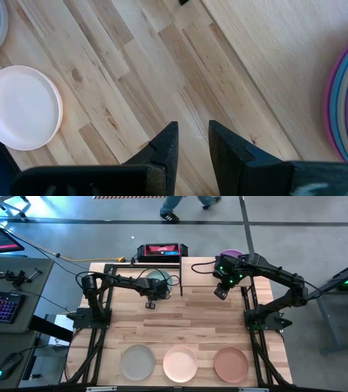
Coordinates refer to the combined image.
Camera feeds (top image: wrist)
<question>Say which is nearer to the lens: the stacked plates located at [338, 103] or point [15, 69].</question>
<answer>The stacked plates located at [338, 103]</answer>
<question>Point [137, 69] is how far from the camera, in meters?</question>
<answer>About 0.365 m</answer>
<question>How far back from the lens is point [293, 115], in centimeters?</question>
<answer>About 19.7 cm</answer>
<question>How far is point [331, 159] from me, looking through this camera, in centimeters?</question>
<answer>About 19.5 cm</answer>
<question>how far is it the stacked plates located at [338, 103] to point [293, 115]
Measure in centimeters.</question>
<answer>About 4.8 cm</answer>
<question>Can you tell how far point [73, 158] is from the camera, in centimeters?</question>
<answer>About 39.9 cm</answer>
